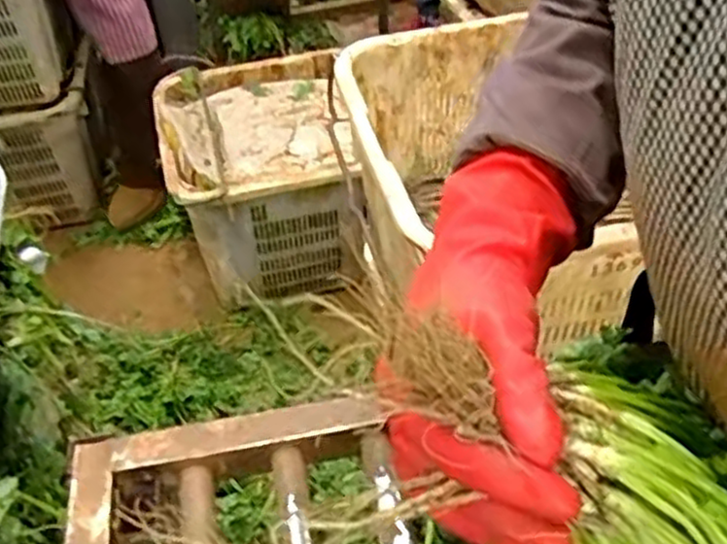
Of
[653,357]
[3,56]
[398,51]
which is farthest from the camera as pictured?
[3,56]

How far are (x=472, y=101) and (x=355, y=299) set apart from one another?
2.039ft

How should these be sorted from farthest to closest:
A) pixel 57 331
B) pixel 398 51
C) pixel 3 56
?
pixel 3 56, pixel 398 51, pixel 57 331

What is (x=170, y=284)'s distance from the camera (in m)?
1.85

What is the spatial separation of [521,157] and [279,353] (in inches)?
50.75

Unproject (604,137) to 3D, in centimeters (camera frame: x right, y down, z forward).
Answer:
(11.9, -6.7, 37.1)

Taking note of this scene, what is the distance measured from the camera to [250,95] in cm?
174.4

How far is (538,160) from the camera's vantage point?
0.37 metres

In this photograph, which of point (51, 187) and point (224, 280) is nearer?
point (224, 280)

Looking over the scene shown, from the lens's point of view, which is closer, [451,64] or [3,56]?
[451,64]

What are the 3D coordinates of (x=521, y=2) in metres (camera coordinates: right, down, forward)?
(0.392, -0.670, 1.866)

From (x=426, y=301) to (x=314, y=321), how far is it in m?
1.35

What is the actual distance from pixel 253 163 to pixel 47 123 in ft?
2.00

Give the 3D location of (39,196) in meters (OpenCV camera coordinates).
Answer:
(-0.799, -0.186, 1.852)

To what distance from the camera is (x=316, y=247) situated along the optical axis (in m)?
1.61

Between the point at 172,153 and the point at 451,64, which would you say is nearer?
the point at 451,64

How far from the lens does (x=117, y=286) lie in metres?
1.80

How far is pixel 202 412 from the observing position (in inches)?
58.29

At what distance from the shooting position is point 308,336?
163.3cm

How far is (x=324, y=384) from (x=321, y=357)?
0.214ft

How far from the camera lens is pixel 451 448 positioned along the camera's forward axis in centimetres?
26.9

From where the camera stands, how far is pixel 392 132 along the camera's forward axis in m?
1.17

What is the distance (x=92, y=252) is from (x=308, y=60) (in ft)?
2.44
